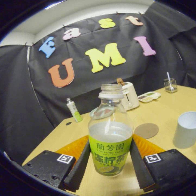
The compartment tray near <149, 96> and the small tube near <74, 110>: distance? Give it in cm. Approximately 55.4 centimeters
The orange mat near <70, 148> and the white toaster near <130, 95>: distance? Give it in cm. Approximately 45.8 centimeters
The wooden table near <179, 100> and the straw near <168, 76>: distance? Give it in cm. Approximately 26.9 centimeters
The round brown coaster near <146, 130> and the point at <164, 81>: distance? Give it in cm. Approximately 49.6 centimeters
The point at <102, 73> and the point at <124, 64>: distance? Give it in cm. Approximately 23.7 centimeters
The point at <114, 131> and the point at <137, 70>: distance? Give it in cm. Approximately 79.4 centimeters
